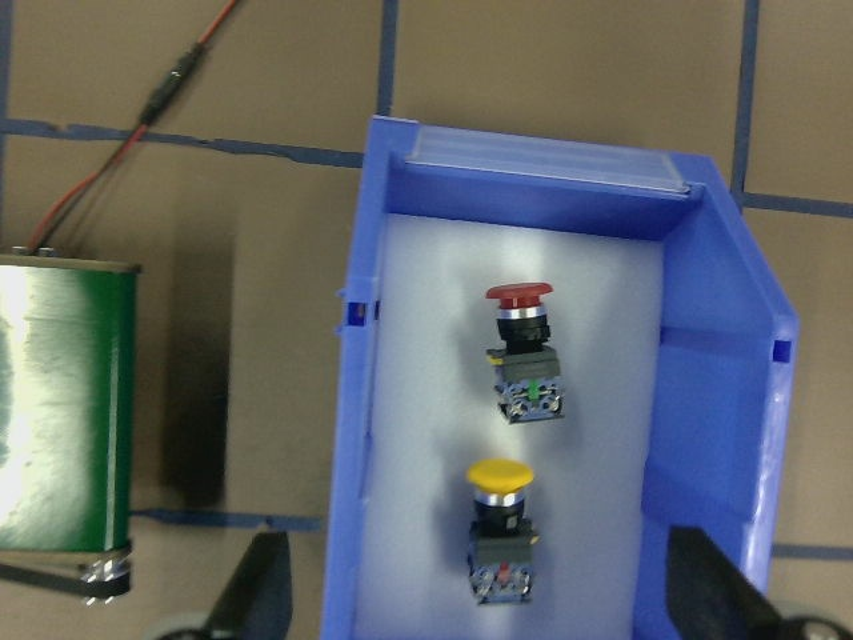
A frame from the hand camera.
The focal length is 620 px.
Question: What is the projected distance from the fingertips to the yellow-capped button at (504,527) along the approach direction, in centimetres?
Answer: 20.7 cm forward.

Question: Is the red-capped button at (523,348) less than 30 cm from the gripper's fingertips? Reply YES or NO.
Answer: YES.

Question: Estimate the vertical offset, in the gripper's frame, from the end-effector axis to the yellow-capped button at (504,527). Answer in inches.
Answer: Go 3.6 in down.

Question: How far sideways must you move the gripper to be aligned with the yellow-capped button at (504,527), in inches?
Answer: Should be 1.3 in to the right.

